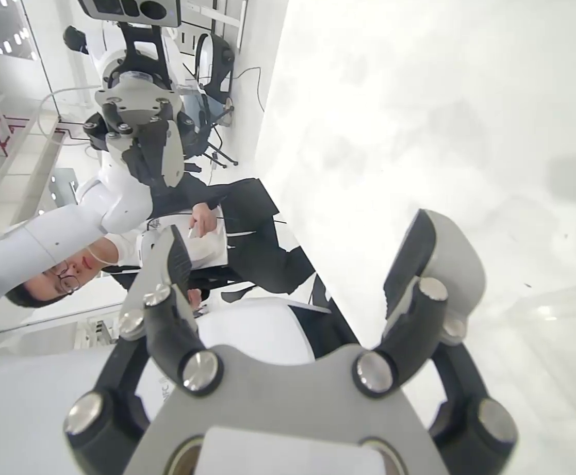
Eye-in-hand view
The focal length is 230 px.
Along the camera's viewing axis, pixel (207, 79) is 233.7 cm out.
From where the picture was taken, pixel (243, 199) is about 102.0 cm away.
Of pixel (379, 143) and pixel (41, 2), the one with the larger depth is pixel (41, 2).
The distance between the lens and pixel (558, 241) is 16.7 cm.
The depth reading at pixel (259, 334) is 43.2 cm.
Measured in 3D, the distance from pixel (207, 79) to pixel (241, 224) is 224.7 cm.
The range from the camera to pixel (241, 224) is 103.0 cm.
